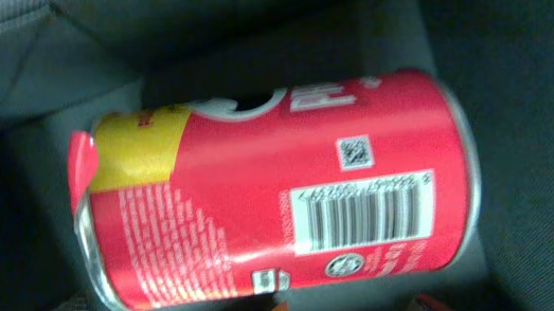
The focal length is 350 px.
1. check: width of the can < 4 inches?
Yes
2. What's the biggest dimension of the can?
Approximately 4 inches
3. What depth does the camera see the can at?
Approximately 3 inches
